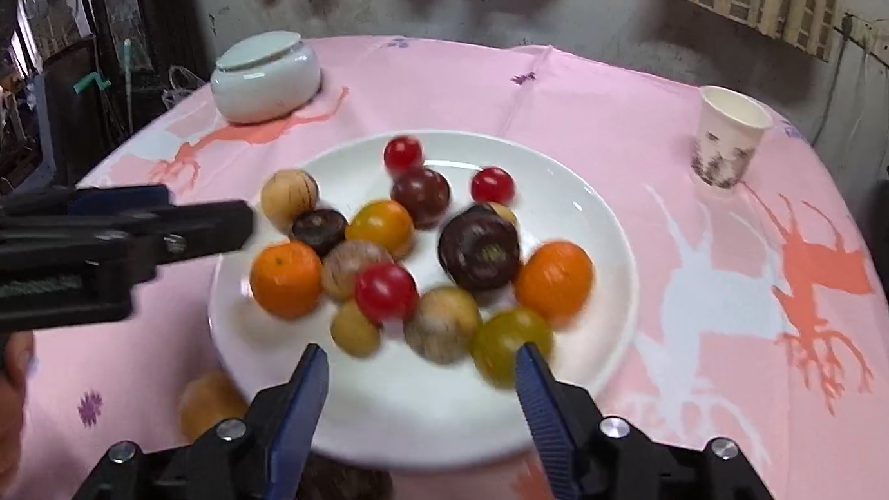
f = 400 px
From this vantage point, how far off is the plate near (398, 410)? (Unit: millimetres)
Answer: ~188 millimetres.
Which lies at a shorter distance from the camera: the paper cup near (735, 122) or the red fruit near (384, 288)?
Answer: The red fruit.
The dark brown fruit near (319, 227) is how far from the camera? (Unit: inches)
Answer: ~9.9 inches.
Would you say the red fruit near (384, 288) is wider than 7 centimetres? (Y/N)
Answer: N.
